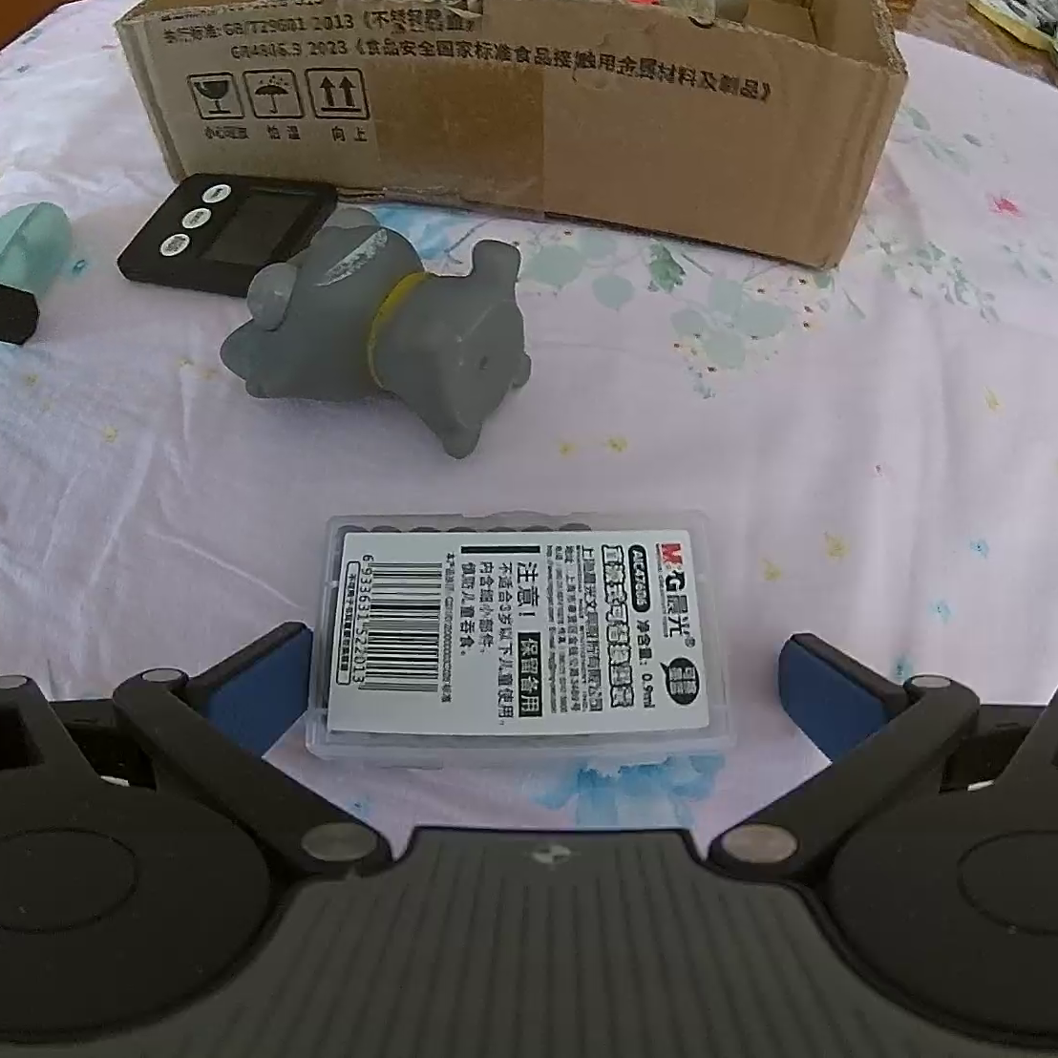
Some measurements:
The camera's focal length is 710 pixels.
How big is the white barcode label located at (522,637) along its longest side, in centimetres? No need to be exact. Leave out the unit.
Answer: 8
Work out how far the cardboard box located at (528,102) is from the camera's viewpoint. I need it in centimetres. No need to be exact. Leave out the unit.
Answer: 18
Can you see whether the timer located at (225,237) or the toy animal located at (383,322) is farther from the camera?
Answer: timer
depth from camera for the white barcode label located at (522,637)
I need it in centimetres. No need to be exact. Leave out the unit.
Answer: 14
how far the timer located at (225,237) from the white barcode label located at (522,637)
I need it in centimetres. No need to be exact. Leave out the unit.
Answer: 16
